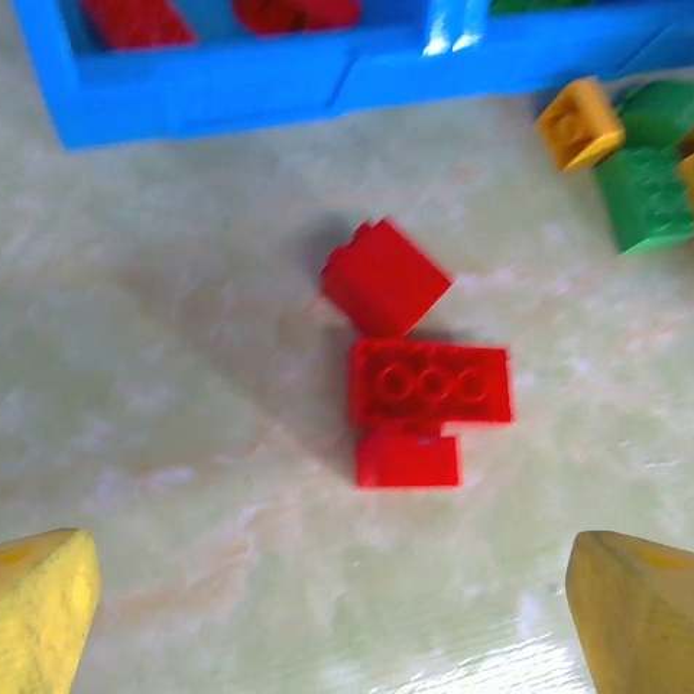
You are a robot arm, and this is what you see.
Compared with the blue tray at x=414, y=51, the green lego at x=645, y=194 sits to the right in the photo.
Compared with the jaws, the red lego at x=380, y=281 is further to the right in the image.
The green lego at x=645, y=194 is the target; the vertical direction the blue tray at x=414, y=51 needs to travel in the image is down.
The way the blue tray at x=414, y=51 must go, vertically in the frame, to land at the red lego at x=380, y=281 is down.
